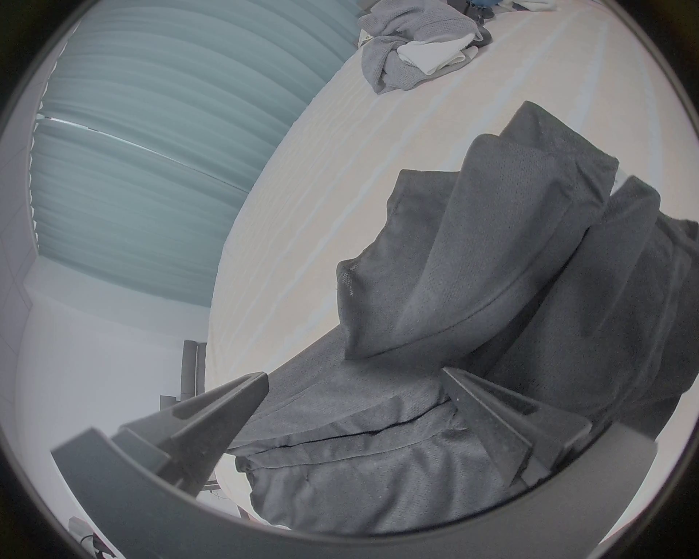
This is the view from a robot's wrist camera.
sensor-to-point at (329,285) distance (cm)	21.2
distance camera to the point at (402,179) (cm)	16.2
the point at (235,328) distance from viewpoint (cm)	46.9
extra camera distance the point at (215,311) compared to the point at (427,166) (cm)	61.8
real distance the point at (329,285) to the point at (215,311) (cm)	83.8
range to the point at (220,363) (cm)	54.2
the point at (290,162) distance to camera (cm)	52.4
